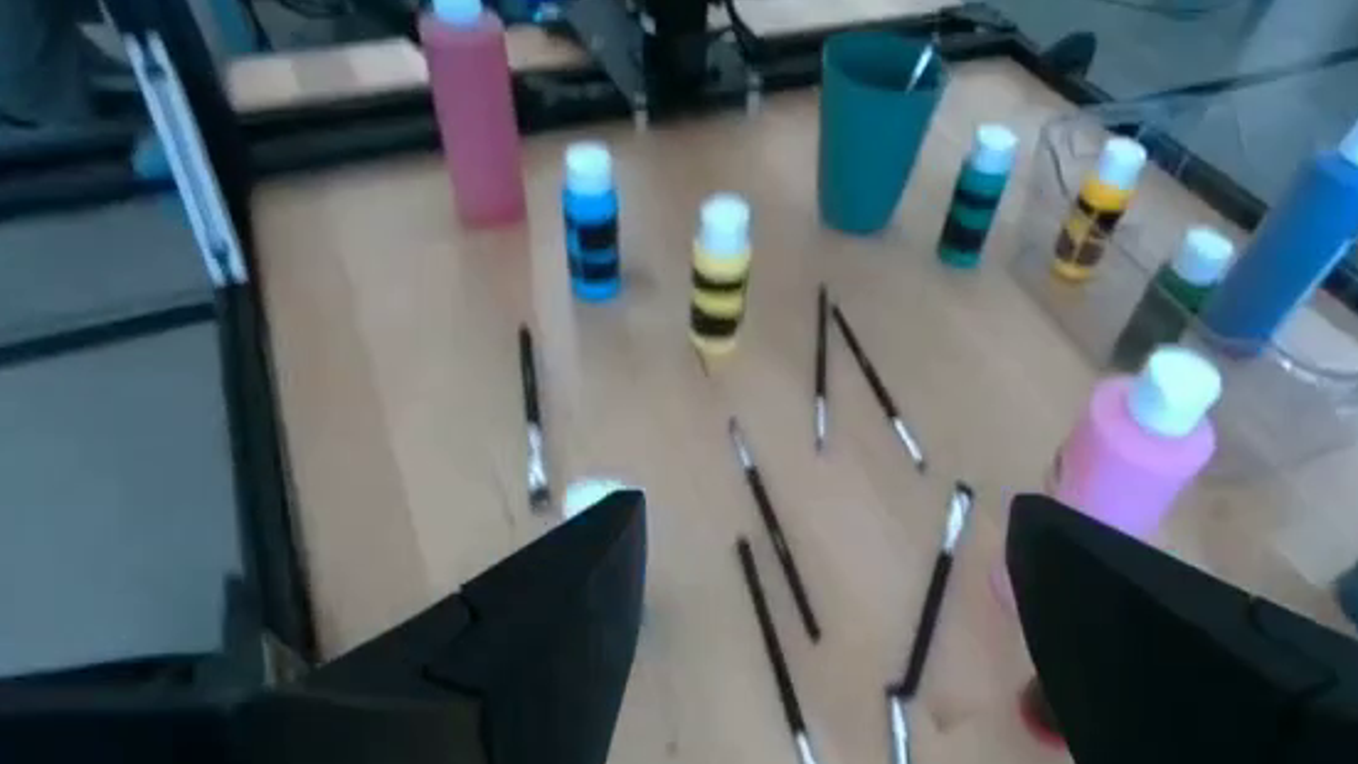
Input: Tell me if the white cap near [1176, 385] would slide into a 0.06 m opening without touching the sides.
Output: yep
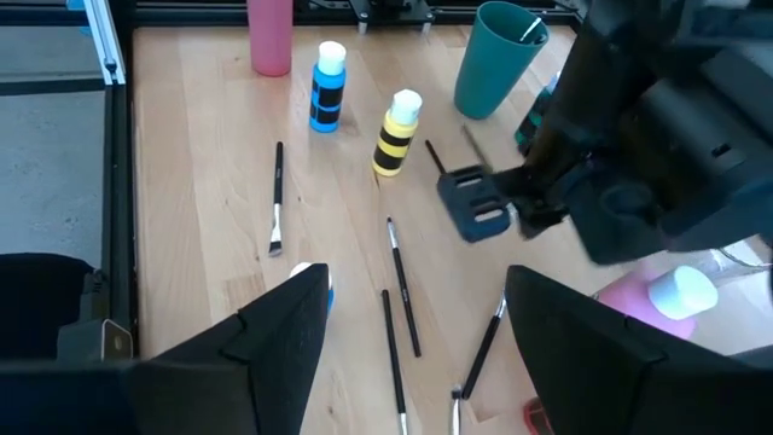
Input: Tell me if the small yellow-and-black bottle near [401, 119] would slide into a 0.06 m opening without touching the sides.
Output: yep
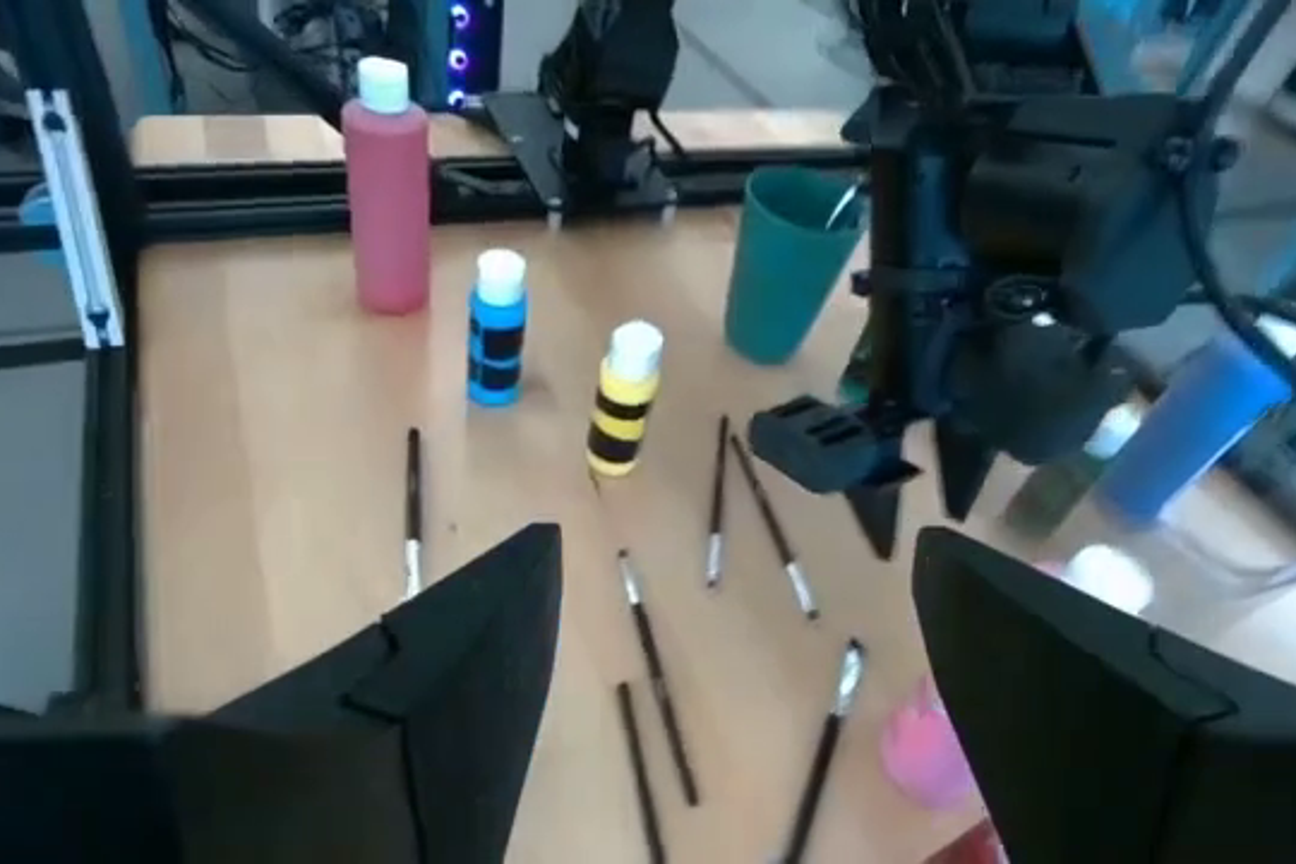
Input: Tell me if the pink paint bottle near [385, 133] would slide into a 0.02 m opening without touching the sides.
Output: nope
